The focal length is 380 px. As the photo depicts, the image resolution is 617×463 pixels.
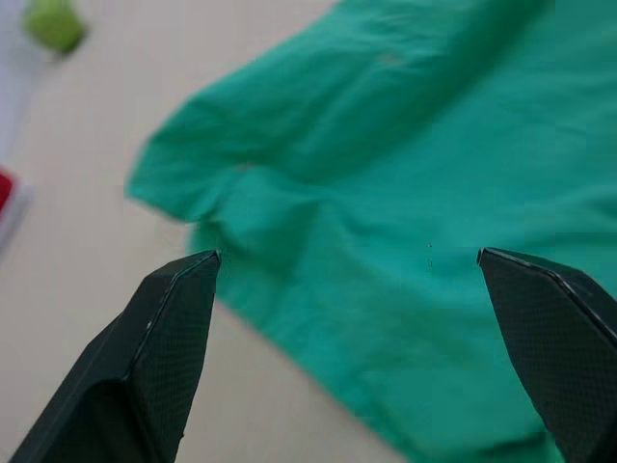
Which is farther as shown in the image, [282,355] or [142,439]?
[282,355]

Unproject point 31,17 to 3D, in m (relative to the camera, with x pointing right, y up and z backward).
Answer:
(-0.382, 0.293, -0.517)

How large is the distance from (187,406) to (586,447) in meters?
0.072

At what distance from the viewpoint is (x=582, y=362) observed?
0.207ft

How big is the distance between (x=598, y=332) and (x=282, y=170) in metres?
0.165

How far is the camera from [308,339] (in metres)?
0.186

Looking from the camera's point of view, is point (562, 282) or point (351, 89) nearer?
point (562, 282)

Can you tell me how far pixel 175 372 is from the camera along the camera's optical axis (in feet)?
0.226

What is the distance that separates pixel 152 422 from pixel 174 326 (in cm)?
1.6

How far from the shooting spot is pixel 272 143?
0.682ft

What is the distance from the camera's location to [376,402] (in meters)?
0.158

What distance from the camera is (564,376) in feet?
0.224

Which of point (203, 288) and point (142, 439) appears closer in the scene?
point (142, 439)

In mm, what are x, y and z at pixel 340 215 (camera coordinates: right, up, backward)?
(17, 8, -198)

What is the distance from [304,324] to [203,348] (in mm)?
108

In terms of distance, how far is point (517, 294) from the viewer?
0.274 ft

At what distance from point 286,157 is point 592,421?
17.1cm

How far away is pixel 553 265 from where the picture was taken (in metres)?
0.076

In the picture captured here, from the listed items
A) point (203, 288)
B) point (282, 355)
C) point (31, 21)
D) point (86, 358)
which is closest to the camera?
point (86, 358)

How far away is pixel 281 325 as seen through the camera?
0.196m

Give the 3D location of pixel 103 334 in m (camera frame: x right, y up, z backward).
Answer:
(-0.035, -0.018, -0.065)

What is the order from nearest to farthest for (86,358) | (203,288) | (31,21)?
1. (86,358)
2. (203,288)
3. (31,21)

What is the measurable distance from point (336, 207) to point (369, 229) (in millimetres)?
22
